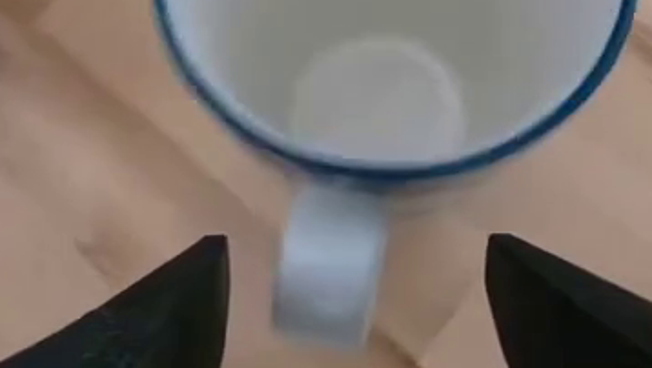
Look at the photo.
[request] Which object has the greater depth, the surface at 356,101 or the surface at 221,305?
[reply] the surface at 356,101
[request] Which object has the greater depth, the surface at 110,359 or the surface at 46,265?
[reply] the surface at 46,265
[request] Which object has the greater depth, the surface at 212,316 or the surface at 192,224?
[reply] the surface at 192,224
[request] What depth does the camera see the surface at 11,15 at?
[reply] 22.8 centimeters
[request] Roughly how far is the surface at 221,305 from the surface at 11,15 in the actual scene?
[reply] 19.2 centimeters
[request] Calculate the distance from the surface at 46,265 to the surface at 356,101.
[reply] 12.1 centimeters
